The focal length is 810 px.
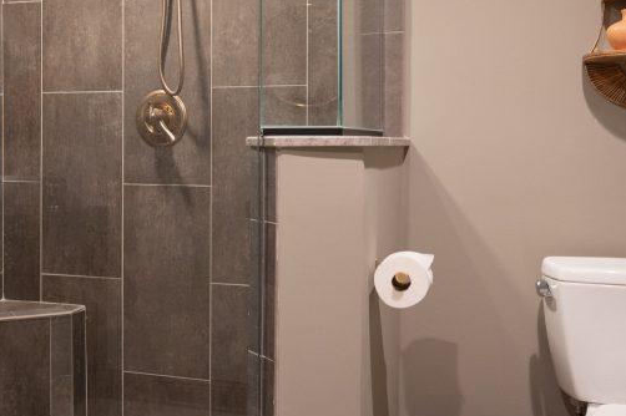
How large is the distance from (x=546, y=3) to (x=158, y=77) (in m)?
1.17

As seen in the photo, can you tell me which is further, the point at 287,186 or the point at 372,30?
the point at 372,30

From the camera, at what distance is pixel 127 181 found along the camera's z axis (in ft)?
6.83

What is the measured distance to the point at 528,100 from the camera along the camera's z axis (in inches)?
97.5

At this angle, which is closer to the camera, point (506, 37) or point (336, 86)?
point (336, 86)

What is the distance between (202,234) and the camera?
2.09 m

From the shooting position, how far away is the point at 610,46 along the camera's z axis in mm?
2412

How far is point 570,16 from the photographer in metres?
2.44

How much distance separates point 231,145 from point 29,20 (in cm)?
66

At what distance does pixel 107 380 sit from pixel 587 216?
1439 mm

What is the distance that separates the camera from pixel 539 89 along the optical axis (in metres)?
2.47

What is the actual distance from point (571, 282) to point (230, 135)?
1.01 metres

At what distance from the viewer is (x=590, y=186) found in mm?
2468

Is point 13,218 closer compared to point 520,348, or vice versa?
point 13,218

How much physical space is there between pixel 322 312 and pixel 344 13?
2.38 ft

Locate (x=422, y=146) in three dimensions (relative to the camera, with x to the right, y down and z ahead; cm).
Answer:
(33, -19, 255)

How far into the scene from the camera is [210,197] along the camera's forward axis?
205cm

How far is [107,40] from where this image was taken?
2.05m

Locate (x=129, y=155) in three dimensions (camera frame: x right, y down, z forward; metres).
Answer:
(-0.48, -0.14, 2.06)

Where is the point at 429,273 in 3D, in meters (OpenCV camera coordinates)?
(0.29, 0.16, 2.14)

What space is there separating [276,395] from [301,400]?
7 centimetres
